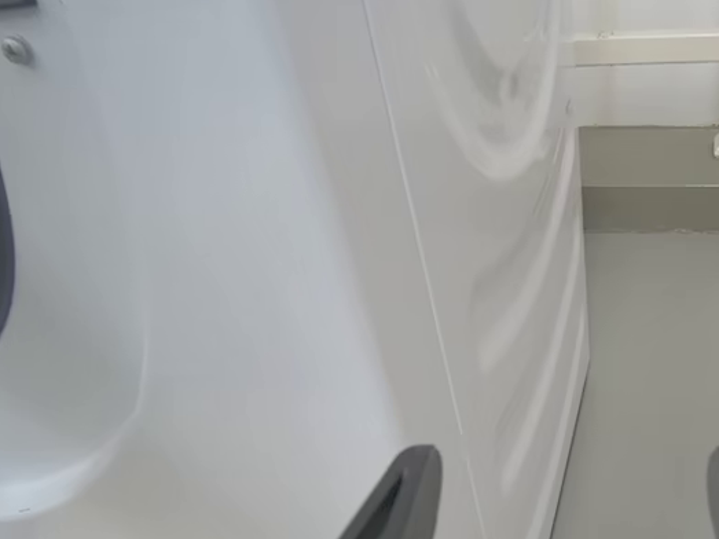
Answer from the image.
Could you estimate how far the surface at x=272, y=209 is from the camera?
205 mm.
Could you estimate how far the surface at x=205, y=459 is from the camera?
289 mm.
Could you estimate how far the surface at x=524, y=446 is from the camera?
406 mm.
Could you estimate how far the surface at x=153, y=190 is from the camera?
219 mm.
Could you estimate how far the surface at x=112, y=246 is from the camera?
264 mm.
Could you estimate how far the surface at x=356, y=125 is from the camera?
213 mm.
